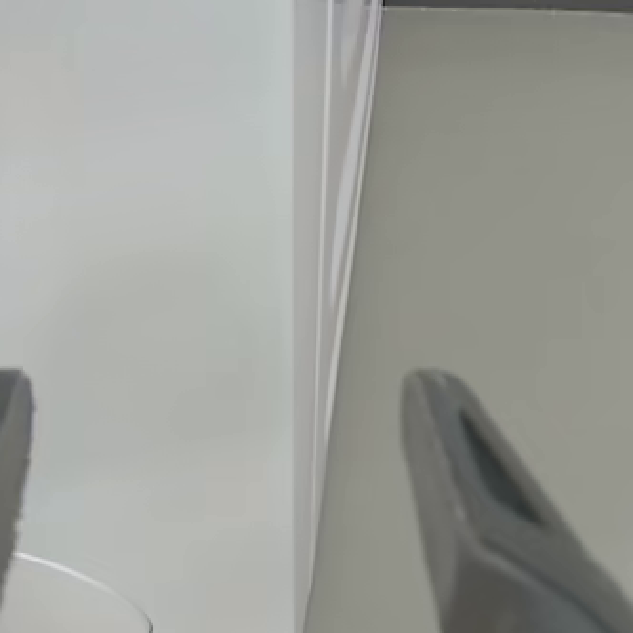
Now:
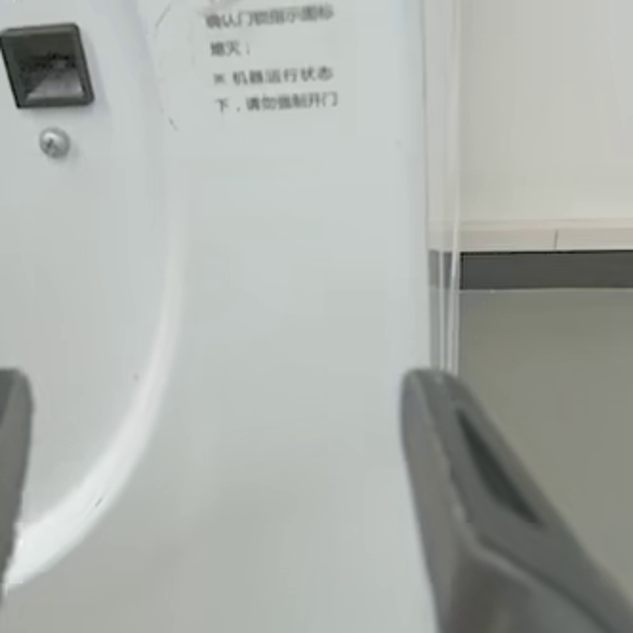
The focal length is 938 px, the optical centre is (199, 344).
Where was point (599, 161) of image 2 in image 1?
out of view
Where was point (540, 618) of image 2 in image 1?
on the gripper
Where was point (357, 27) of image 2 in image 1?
out of view
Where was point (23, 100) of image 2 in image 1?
out of view
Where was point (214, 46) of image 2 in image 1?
out of view
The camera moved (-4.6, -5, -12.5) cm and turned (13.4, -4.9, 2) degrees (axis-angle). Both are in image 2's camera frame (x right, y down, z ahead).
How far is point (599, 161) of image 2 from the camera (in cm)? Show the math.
Same point in image 1: out of view, so can't triangulate
Depth ≈ 82.8 cm
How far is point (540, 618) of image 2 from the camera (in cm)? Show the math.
Same point in image 1: it moves with the camera, so can't triangulate
Depth ≈ 7.8 cm
